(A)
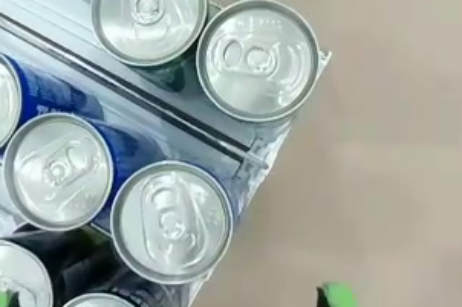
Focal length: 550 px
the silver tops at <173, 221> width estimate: 0.050 meters
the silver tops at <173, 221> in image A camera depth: 0.226 meters
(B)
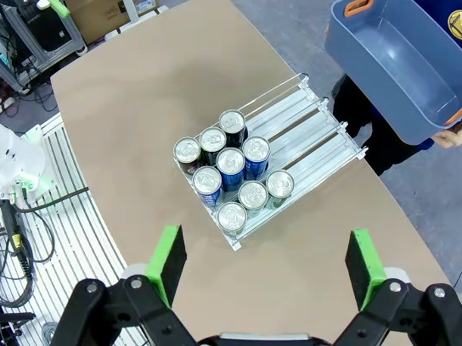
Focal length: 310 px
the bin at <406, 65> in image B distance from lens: 0.550 meters
